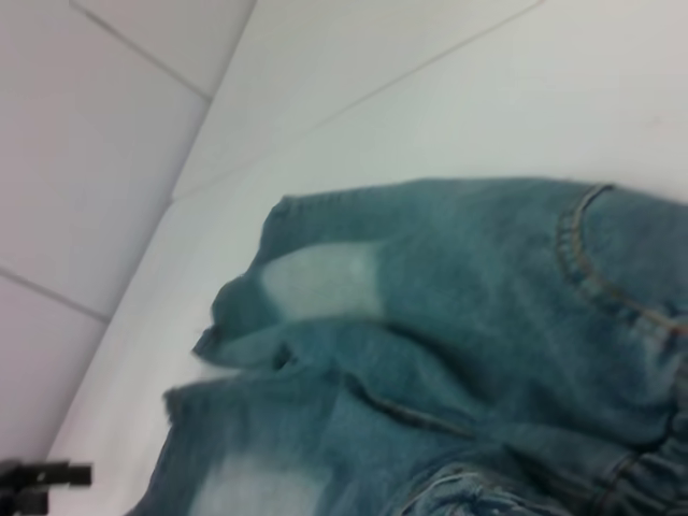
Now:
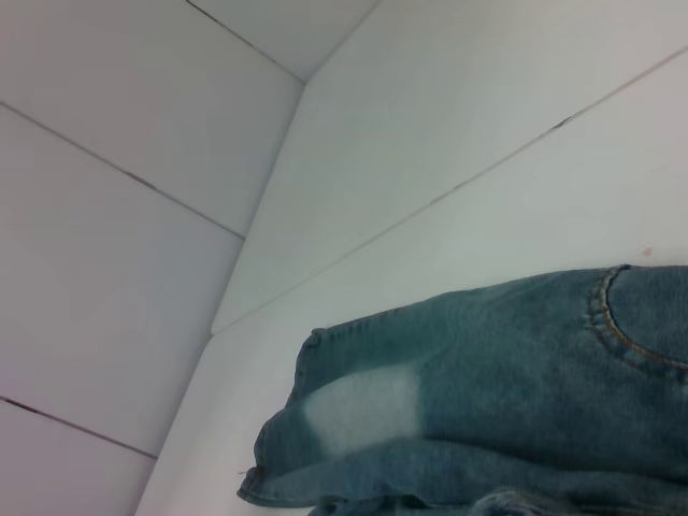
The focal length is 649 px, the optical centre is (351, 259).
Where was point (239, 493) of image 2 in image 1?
[192, 352]
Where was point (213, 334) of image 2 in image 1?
[174, 199]
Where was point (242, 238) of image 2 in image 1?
[208, 99]
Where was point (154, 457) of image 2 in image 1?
[106, 320]
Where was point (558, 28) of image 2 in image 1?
out of view
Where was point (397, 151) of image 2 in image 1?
[379, 17]
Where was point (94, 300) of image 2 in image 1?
[45, 155]
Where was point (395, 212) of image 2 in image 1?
[371, 83]
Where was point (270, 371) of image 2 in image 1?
[230, 240]
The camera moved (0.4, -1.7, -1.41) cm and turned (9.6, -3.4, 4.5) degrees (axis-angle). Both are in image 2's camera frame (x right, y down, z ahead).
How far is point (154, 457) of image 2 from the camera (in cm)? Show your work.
Match in image 1: (106, 320)
Lens distortion: small
Without the rotation = (106, 320) rotated by (-9.6, 3.4, -4.5) degrees = (152, 448)
Shift in y = 448 - 457 = -9 px, too small to triangulate
Depth ≈ 91.5 cm
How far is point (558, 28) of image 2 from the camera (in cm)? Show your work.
Match in image 1: out of view, so can't triangulate
Depth ≈ 54.7 cm
